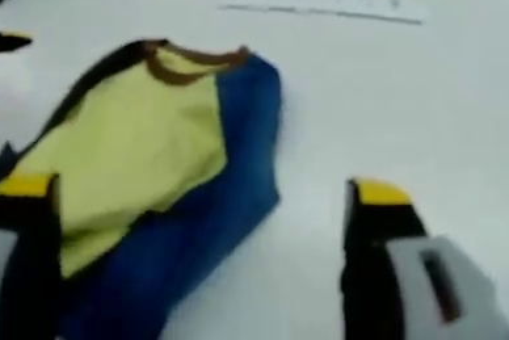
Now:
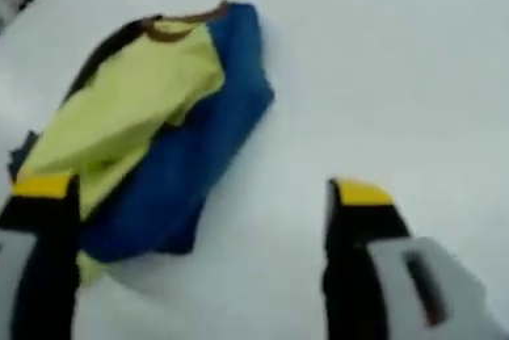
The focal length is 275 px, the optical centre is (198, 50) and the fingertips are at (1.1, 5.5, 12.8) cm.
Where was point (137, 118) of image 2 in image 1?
[117, 192]
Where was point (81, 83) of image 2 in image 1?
[63, 114]
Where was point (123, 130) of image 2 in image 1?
[102, 203]
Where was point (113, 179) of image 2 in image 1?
[90, 254]
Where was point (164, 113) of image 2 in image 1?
[148, 199]
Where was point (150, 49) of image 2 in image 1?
[148, 85]
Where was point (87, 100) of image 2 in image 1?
[65, 144]
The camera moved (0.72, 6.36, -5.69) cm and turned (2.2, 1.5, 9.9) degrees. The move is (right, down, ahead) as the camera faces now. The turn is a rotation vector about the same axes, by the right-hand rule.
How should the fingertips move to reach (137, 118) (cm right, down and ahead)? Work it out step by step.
Match in image 1: (117, 192)
Lens distortion: too large to triangulate
Estimated depth: about 21.4 cm
Right of the camera: about -5.0 cm
Down from the camera: about 5.6 cm
Offset = (right, down, depth) - fingertips = (-5.0, 5.6, 21.4) - (1.1, 5.5, 12.8) = (-6.1, 0.1, 8.6) cm
Between the fingers? no
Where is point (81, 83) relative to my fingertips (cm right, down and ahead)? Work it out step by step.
Match in image 1: (63, 114)
Lens distortion: too large to triangulate
Estimated depth: about 32.2 cm
Right of the camera: about -14.6 cm
Down from the camera: about 4.2 cm
Offset = (right, down, depth) - fingertips = (-14.6, 4.2, 32.2) - (1.1, 5.5, 12.8) = (-15.7, -1.3, 19.4) cm
Between the fingers? no
